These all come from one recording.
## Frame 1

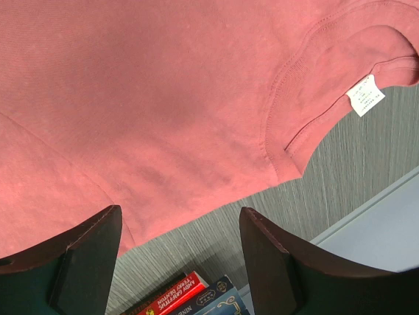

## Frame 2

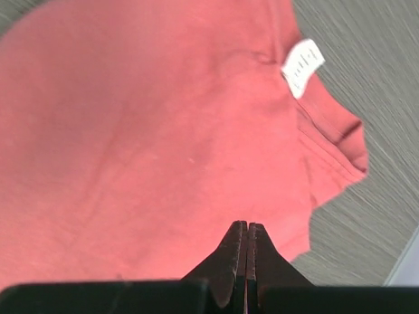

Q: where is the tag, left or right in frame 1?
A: Right.
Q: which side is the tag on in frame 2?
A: Right.
